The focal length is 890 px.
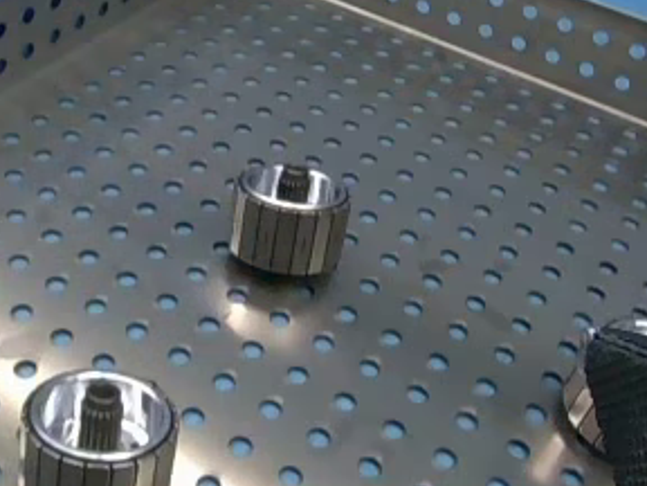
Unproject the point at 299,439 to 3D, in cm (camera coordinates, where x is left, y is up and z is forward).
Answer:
(0.7, -5.5, 24.9)

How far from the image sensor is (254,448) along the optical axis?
24.3 cm

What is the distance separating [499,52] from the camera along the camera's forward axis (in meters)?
0.426

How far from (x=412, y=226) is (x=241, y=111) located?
0.087m

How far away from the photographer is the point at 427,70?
415 millimetres

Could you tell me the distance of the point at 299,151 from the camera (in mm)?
351

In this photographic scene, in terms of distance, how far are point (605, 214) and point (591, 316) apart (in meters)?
0.061

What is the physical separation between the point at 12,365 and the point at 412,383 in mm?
119

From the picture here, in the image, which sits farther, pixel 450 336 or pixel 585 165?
pixel 585 165

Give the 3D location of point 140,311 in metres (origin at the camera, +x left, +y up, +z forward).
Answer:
(0.057, -0.021, 0.271)

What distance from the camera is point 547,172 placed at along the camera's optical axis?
37.3cm

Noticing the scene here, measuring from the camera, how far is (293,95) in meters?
0.379

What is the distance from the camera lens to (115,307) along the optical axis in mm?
270

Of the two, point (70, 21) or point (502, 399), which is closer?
point (502, 399)

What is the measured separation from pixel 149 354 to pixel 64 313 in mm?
30

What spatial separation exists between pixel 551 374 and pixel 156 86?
0.190 meters

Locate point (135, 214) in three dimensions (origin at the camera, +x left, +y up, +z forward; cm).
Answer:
(6.5, 1.0, 30.3)

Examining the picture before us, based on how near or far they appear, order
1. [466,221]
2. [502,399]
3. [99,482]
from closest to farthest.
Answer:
[99,482], [502,399], [466,221]

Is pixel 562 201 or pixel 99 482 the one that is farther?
pixel 562 201

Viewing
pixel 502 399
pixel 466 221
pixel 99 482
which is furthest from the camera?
pixel 466 221

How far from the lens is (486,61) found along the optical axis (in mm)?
430

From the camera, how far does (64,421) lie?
0.692 feet

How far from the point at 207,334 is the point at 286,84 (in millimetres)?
149
